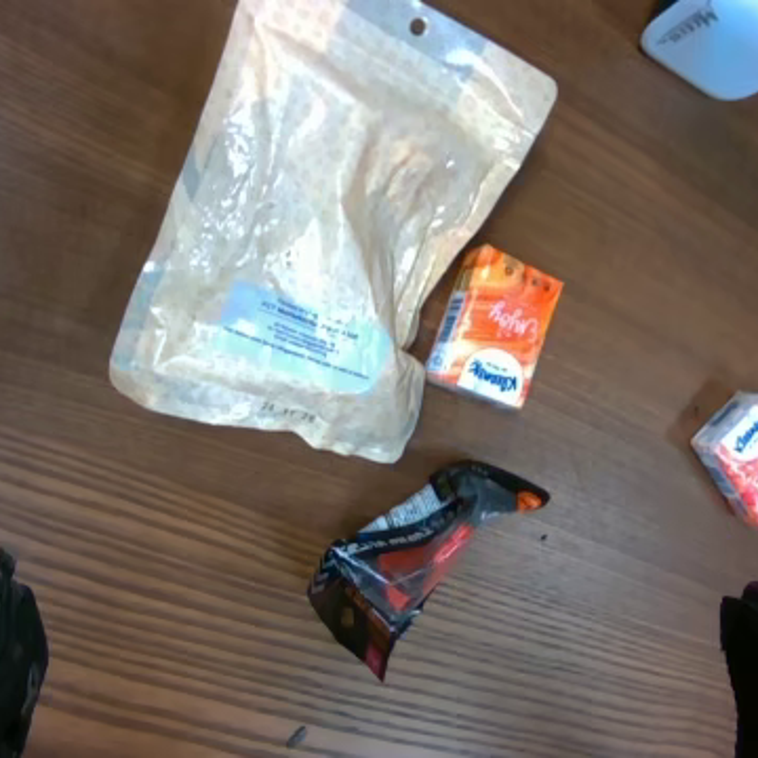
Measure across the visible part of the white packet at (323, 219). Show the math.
Actual size ≈ 13.3 cm
Edges: (185, 169), (448, 265)
Size in pixels = sqrt((448 - 185)^2 + (265 - 169)^2) = 280 px
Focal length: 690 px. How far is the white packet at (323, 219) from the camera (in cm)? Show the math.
Depth = focal length * actual size / size in pixels = 690 * 13.3 / 280 = 32.8 cm
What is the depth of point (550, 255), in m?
0.40
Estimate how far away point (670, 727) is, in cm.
45.1
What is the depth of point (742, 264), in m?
0.46
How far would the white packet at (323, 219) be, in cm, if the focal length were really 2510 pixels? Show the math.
Depth = focal length * actual size / size in pixels = 2510 * 13.3 / 280 = 119.2 cm
